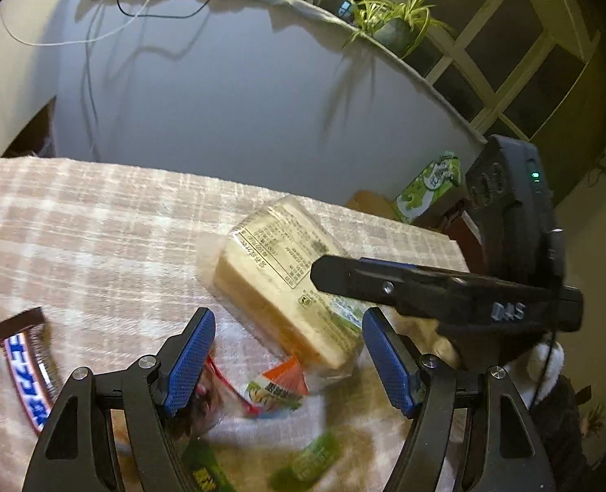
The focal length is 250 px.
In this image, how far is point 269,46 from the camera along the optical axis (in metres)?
0.398

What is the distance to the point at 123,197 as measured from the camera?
148mm

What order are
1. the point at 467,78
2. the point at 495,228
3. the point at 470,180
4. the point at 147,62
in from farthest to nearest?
1. the point at 467,78
2. the point at 147,62
3. the point at 470,180
4. the point at 495,228

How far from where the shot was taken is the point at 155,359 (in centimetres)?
7.0

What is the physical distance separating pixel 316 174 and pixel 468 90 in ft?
5.108

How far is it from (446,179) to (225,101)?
696 millimetres

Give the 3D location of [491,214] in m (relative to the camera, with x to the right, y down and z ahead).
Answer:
(0.123, -0.020, 0.129)

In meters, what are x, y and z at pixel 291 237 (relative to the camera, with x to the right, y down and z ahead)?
(-0.007, -0.006, 0.162)

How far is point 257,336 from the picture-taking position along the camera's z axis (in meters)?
0.147

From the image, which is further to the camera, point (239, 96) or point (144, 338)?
point (239, 96)

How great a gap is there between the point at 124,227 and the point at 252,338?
113mm

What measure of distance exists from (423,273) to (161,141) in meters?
0.639

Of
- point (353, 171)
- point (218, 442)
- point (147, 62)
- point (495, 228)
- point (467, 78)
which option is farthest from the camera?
point (467, 78)

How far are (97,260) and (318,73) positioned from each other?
1.841 ft

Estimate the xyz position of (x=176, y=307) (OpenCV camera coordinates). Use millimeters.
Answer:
(-74, 36, 132)

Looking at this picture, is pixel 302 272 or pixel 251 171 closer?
pixel 302 272

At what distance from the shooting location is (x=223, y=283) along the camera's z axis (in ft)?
0.475

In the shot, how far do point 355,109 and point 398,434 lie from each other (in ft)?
2.162

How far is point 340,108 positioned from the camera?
56.4 centimetres

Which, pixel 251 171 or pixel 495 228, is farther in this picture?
pixel 251 171

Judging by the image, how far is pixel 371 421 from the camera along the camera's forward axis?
0.147 metres

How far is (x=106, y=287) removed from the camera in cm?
11.3

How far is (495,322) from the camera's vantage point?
68mm
